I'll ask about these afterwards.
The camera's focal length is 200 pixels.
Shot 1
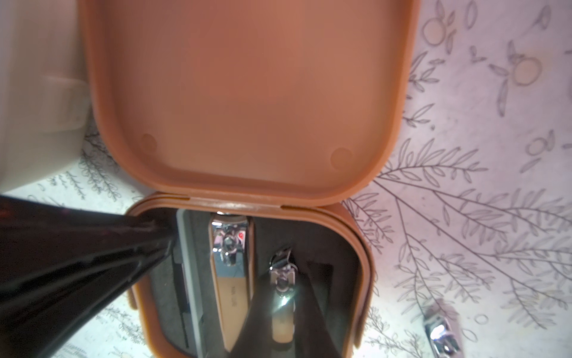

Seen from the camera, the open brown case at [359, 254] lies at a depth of 77 mm.
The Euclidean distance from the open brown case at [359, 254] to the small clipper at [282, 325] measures 52 mm.
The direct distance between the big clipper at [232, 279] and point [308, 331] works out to 40 mm.
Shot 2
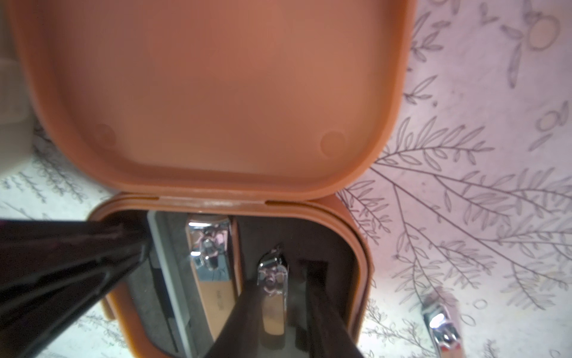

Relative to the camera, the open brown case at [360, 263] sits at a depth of 72 mm.
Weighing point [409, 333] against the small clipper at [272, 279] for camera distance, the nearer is the small clipper at [272, 279].
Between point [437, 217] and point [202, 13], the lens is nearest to point [202, 13].
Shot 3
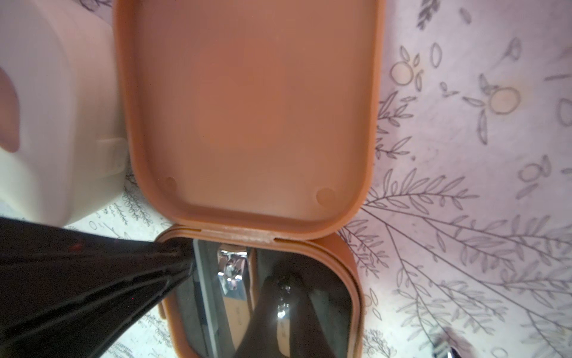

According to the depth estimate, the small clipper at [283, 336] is 109 mm from the camera.
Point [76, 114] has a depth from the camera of 82 mm.
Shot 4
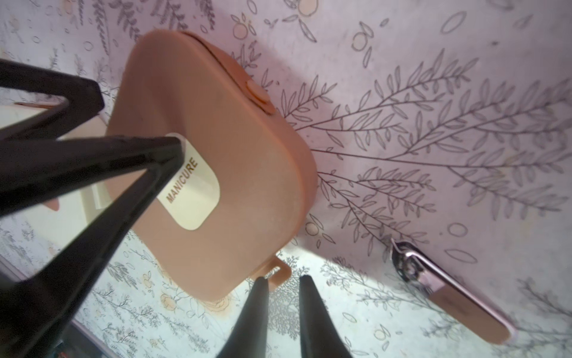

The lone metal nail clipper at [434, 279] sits 82 mm from the camera.
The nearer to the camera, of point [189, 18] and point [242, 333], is point [242, 333].
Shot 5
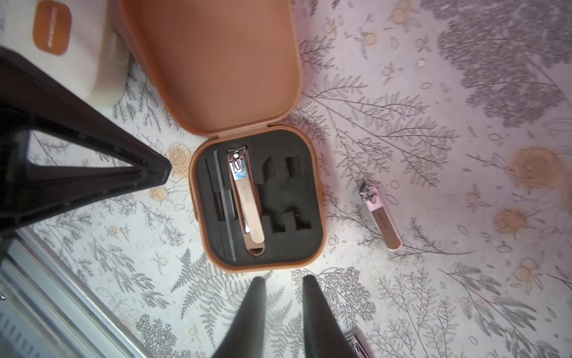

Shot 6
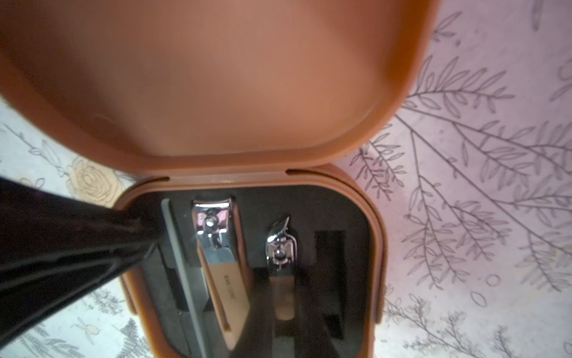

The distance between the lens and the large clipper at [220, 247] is 79 mm.
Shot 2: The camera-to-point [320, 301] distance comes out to 77 mm.
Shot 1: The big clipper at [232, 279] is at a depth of 89 mm.
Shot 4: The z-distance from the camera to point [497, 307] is 85 mm.
